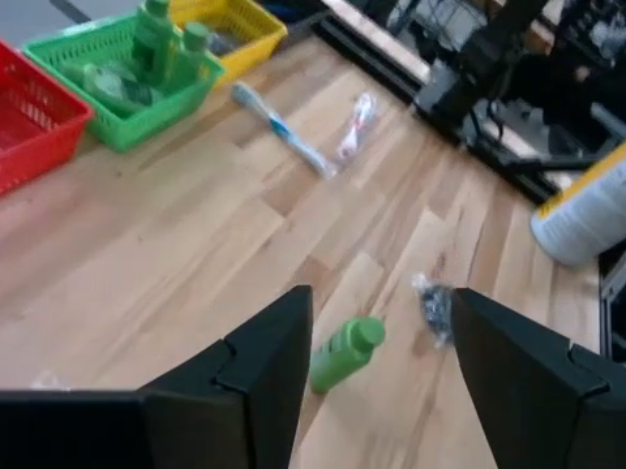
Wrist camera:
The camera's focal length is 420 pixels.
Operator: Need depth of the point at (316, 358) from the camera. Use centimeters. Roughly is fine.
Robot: It's 36 cm away.
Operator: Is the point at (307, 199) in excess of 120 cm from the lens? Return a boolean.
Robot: False
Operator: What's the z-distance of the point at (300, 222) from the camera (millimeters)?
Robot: Approximately 471 mm.
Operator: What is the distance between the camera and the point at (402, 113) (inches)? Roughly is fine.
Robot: Roughly 27 in.
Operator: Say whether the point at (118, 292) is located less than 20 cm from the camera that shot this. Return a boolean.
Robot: False
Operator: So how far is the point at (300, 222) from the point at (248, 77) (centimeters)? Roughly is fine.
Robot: It's about 24 cm.
